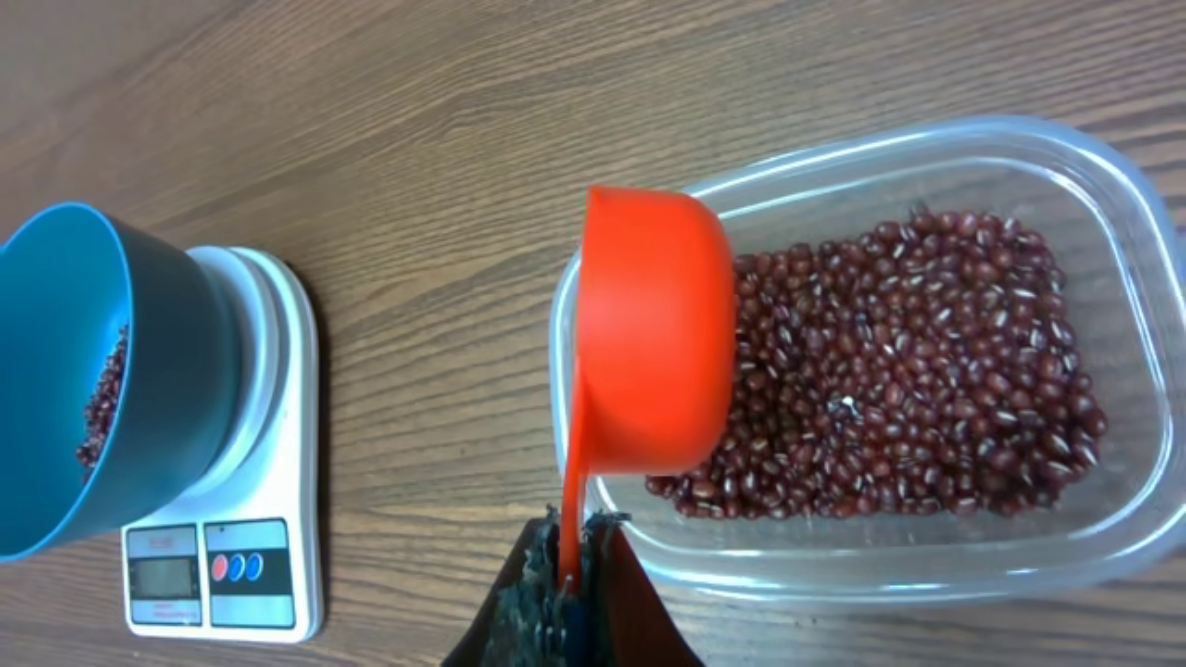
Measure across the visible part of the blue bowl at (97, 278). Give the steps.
True size ≈ 13.9 cm
Edge pixels: (120, 223), (120, 527)
Size in the image = 527 − 223 = 304 px
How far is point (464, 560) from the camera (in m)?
0.28
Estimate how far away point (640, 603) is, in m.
0.07
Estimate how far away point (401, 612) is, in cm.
29.1
